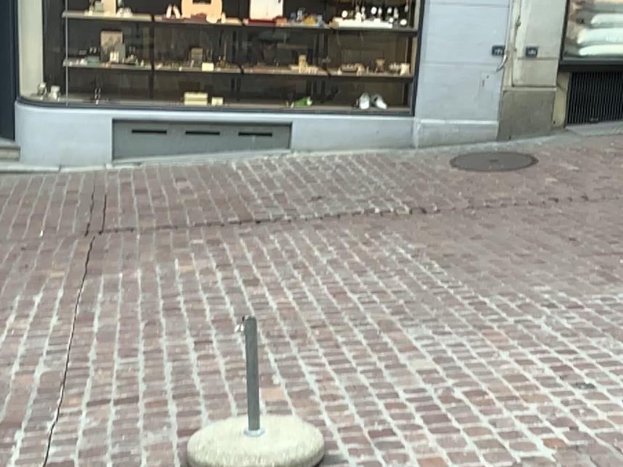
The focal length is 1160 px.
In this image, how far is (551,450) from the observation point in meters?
3.79

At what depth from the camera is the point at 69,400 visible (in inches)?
174

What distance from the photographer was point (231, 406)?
4.25 metres

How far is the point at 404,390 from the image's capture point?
172 inches
